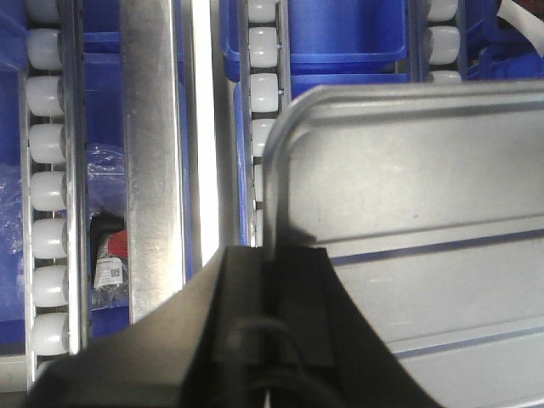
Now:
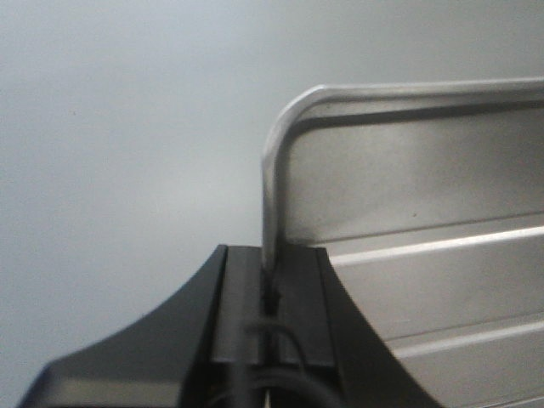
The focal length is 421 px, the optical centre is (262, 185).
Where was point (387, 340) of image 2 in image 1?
[386, 345]
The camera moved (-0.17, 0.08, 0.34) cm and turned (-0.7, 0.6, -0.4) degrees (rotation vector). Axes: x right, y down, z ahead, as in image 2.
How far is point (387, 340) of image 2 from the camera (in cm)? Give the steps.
Same point in image 1: (386, 345)
Lens distortion: small
With the camera's turn undone = (386, 345) rotated by (0.7, -0.6, 0.4) degrees = (380, 340)
Shift in x = 380 - 387 = -7 px, too small to triangulate
Depth by eye ≈ 16.2 cm
